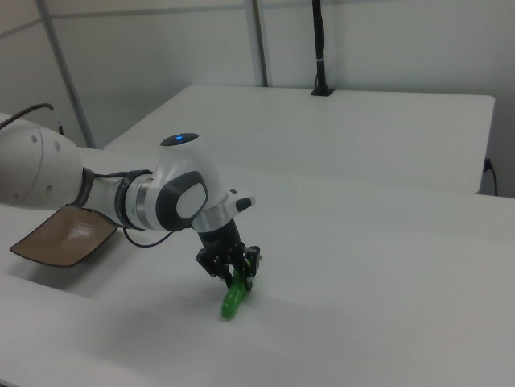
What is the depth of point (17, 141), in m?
0.563
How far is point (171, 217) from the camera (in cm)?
78.1
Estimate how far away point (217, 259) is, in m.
0.963
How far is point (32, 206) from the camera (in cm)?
60.8
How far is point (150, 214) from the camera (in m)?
0.779
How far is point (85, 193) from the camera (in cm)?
77.6
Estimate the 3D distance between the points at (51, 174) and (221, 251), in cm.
40.2
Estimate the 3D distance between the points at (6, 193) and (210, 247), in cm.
42.1
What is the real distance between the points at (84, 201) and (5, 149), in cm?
23.4
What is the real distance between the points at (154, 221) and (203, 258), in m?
0.236
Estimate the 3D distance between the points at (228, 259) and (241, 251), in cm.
3.2
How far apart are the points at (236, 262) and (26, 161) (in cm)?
48.3
